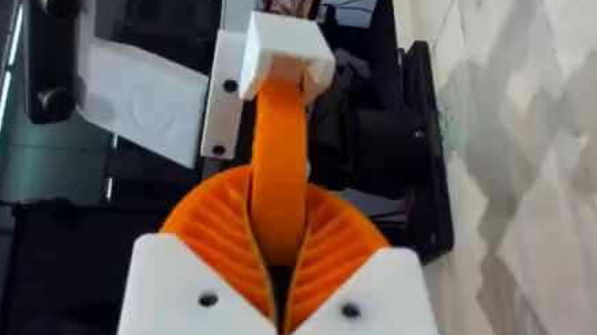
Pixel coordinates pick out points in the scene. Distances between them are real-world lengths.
How far off is the point at (346, 67) from the point at (335, 322)? No need to be exact. Don't use digits.
Answer: one hundred twelve centimetres
From the camera, how far is the point at (479, 320)? No need to be exact. Don't use digits.
Answer: thirty-five centimetres
In this picture, how far from the camera is the point at (254, 236)? No need to be exact. Don't use digits.
Answer: seventeen centimetres
Please give distance of the point at (153, 219) from the point at (254, 236). No need to be exact. Don't use digits.
Answer: one hundred centimetres
